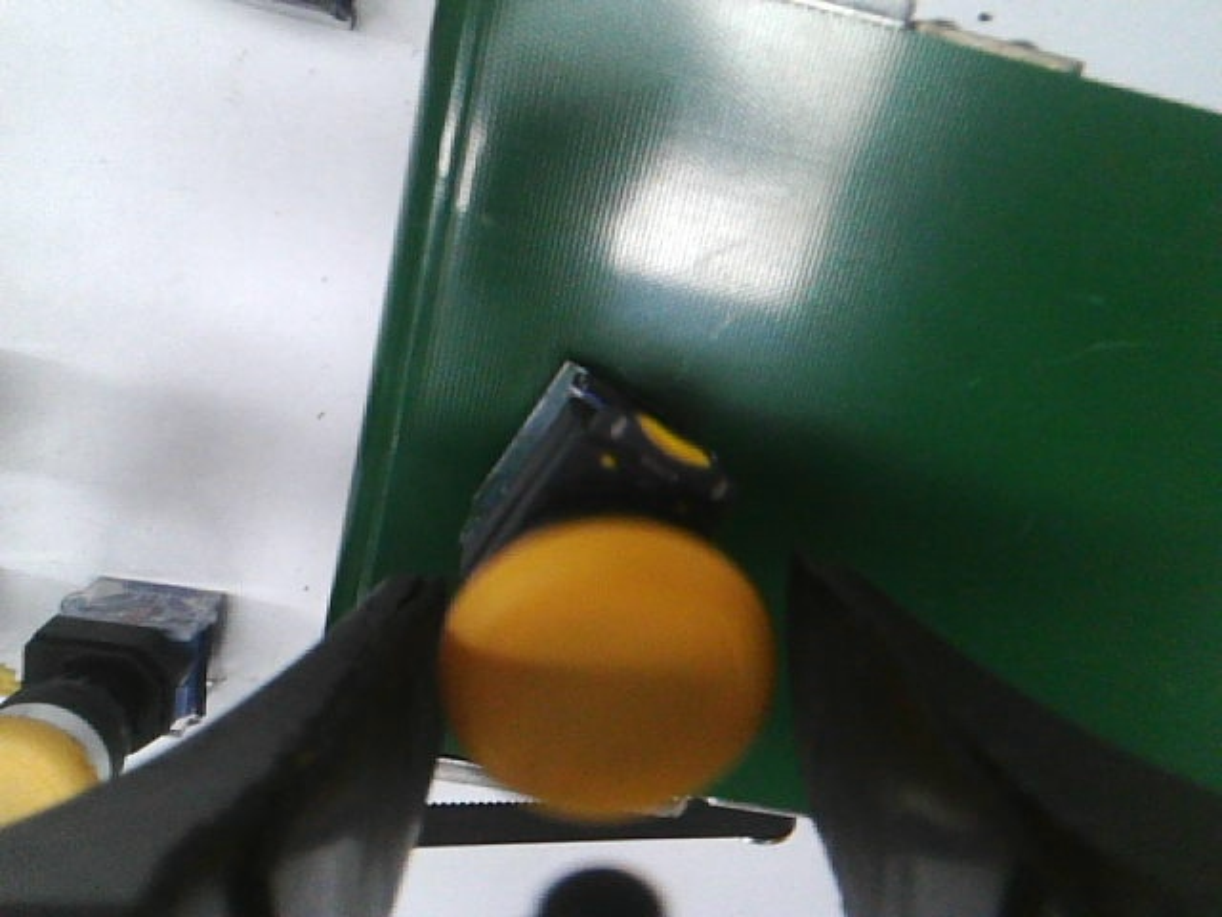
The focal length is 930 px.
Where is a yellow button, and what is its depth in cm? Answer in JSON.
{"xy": [608, 644], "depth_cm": 11.0}
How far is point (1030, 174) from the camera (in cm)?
16.8
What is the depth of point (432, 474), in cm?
17.7
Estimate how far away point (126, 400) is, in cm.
23.9
